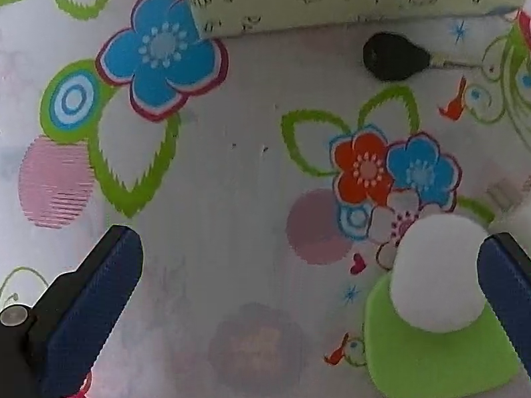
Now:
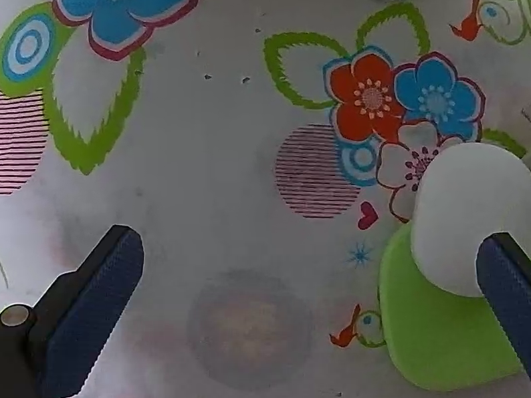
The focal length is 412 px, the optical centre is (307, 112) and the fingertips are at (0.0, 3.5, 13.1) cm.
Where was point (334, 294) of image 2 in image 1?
[328, 324]
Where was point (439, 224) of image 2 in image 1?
[412, 276]
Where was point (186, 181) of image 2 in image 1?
[214, 230]
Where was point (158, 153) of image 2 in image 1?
[191, 205]
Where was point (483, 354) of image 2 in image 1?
[444, 378]
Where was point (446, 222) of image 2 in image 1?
[419, 275]
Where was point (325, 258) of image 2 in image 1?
[322, 296]
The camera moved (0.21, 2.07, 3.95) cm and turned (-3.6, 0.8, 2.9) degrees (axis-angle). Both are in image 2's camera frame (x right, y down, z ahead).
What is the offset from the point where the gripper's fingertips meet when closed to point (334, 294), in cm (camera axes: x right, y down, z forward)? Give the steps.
Match in image 1: (328, 324)
Lens distortion: too large to triangulate
Depth by eye: about 14.3 cm
Right of the camera: about 1.0 cm
Down from the camera: about 6.8 cm
From the fingertips = (right, down, depth) - fingertips = (1.0, 6.8, 14.3) - (0.0, 3.5, 13.1) = (1.0, 3.3, 1.2) cm
Would closing now pinch that exact spot? no
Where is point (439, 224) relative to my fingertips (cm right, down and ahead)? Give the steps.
Match in image 1: (412, 276)
Lens distortion: too large to triangulate
Depth by eye: about 12.7 cm
Right of the camera: about 4.4 cm
Down from the camera: about 3.7 cm
From the fingertips = (right, down, depth) - fingertips = (4.4, 3.7, 12.7) - (0.0, 3.5, 13.1) = (4.4, 0.2, -0.4) cm
Would closing now pinch that exact spot? maybe
